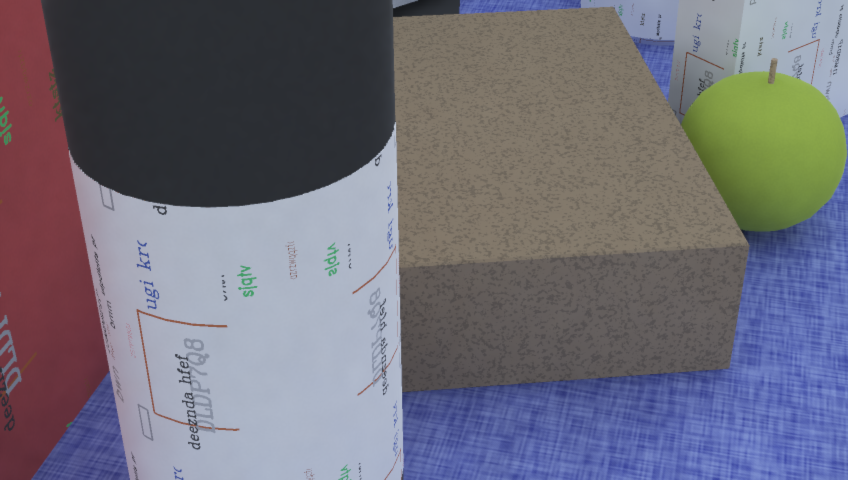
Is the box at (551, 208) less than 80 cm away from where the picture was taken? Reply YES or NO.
YES.
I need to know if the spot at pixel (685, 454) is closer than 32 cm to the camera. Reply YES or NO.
NO.
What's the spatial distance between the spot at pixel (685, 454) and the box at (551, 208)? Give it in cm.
Roughly 9.5 cm.
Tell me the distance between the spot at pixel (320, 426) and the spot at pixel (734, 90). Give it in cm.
Roughly 26.9 cm.
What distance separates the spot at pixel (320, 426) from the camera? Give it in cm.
Roughly 30.5 cm.
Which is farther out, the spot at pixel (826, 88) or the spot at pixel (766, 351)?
The spot at pixel (826, 88).
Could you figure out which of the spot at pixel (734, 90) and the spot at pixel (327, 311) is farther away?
The spot at pixel (734, 90).
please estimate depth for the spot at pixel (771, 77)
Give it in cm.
Roughly 50.1 cm.
